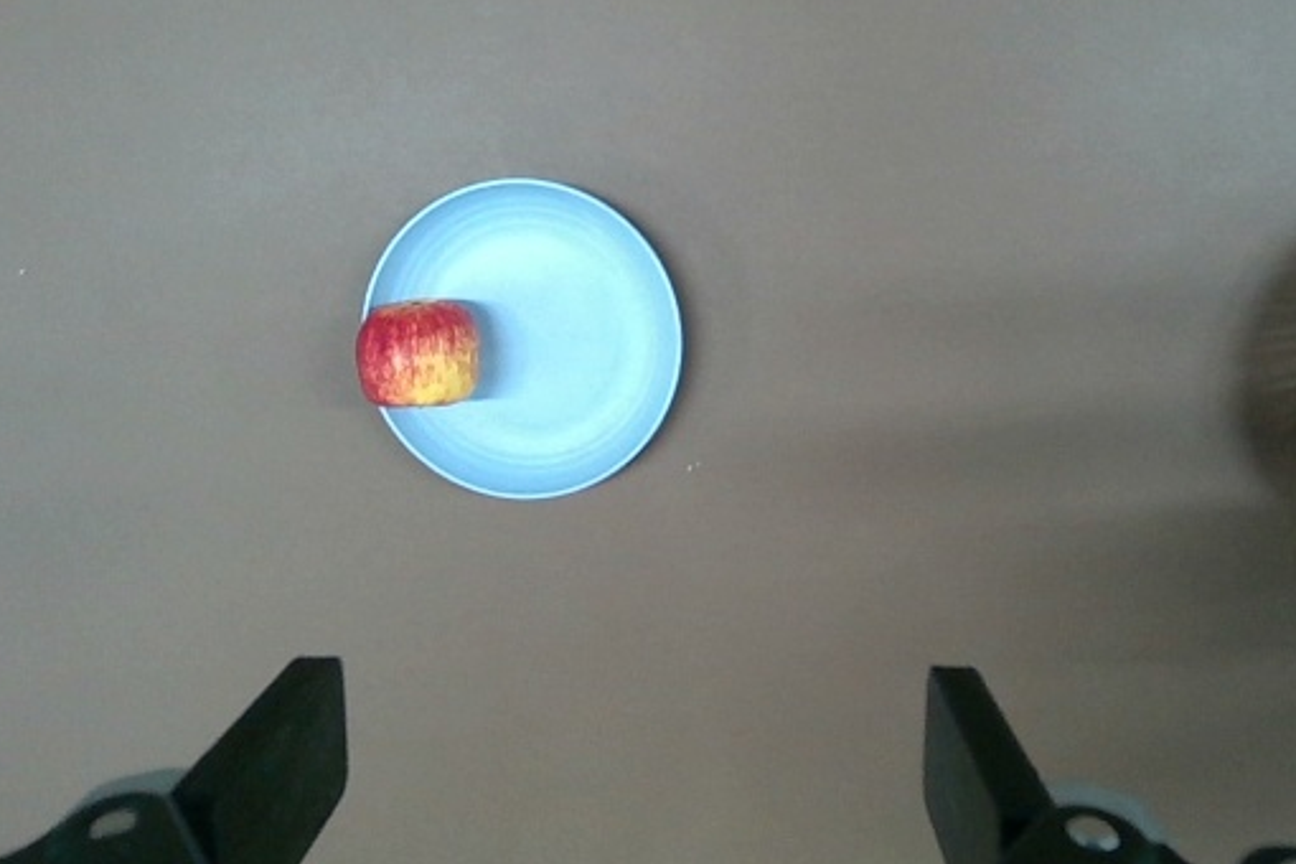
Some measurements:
Operator: If someone accidentally deleted half the image and the apple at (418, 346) survived, which half went, left or right?
A) right
B) left
Robot: A
Operator: Looking at a transparency of this image from its reverse side, is the apple to the right or left?
A) right
B) left
Robot: A
